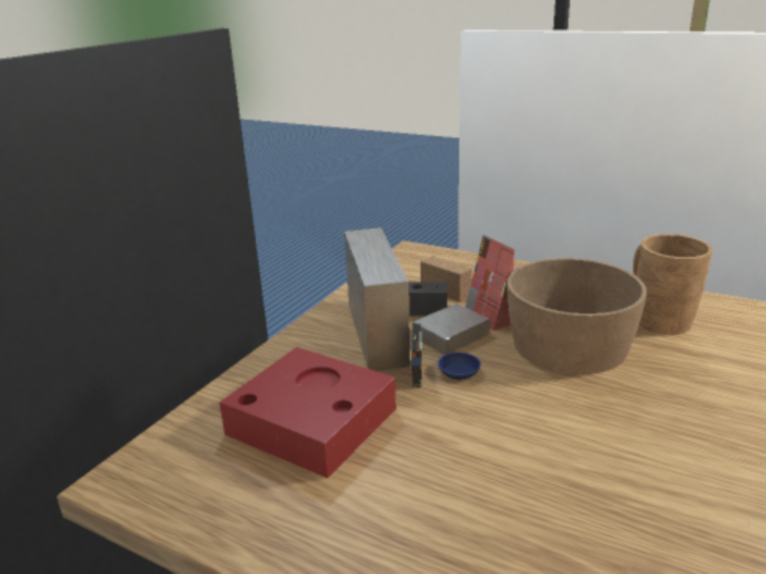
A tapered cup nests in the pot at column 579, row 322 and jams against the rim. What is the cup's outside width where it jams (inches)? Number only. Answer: 6.2
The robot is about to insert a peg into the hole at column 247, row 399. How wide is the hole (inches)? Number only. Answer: 0.8
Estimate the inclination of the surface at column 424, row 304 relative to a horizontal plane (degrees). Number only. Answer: 90
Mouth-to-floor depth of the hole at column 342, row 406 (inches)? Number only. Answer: 0.3
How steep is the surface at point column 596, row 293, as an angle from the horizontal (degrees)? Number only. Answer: 82
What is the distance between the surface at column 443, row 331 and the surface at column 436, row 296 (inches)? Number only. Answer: 3.4
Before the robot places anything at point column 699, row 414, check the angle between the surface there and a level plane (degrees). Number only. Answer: 0
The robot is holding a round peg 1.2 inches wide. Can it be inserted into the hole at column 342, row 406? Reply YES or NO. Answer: NO.
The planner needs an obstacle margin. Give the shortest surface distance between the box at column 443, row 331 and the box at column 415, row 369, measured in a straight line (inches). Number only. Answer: 1.1
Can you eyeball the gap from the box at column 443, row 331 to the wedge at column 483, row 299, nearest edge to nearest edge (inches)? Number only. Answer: 0.4
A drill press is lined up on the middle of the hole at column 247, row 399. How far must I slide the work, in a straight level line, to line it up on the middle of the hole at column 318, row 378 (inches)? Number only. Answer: 3.1
